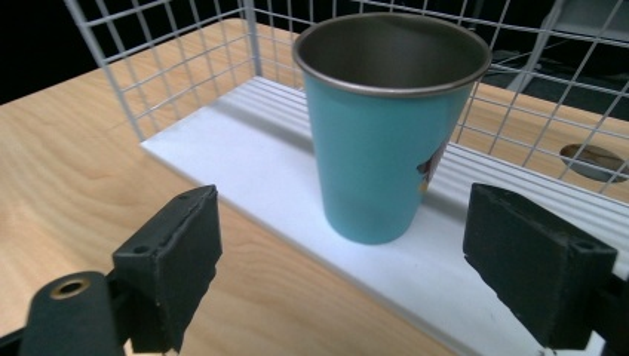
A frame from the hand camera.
In this image, is point (390, 298) over 390mm away from the camera?
=> no
What's the range from the camera to point (462, 71) (mm)? No need to be exact.
=> 154
Point (432, 209) vs point (392, 184): is the first one farther from the camera?
=> yes
What distance separates point (220, 333) from the camera (mm)? No need to be exact.
=> 184
What's the z-distance of point (74, 229) from the camera (mm)? No need to be exact.
=> 243
At what distance from the camera does point (499, 168) appear (mm)? No need to be exact.
=> 252
What's the as-the-crow-flies distance from point (220, 333) to point (392, 184) (mm)? No need to be exact.
=> 129
